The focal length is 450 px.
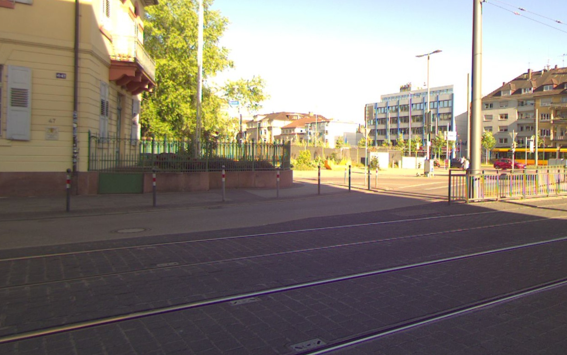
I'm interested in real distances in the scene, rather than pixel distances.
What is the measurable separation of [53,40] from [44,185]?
415cm

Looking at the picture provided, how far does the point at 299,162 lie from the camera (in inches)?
1735

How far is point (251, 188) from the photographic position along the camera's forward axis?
16.7 m

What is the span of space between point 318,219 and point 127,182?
860 centimetres

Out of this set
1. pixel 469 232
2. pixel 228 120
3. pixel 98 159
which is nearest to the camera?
pixel 469 232

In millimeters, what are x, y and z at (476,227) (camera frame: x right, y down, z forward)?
(3564, 887, 7987)

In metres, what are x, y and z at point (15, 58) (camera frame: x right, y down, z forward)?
(-7.60, -3.31, 13.97)

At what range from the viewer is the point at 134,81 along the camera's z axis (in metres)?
20.2

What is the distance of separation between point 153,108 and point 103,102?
1721 inches

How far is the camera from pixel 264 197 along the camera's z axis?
14525 millimetres

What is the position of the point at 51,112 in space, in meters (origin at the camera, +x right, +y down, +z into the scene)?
(-6.83, -1.88, 14.45)

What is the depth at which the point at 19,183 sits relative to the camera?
14217mm

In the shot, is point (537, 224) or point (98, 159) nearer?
point (537, 224)

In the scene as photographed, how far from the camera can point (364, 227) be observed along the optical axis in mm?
8198

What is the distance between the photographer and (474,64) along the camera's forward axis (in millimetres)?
12956

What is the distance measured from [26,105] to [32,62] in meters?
1.24

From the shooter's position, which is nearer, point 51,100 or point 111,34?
point 51,100

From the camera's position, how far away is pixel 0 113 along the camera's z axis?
13.9m

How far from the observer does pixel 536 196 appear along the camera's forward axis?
13633mm

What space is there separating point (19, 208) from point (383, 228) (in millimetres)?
8641

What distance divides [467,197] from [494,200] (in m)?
0.87

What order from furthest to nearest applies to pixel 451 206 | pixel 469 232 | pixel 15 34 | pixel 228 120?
pixel 228 120 → pixel 15 34 → pixel 451 206 → pixel 469 232
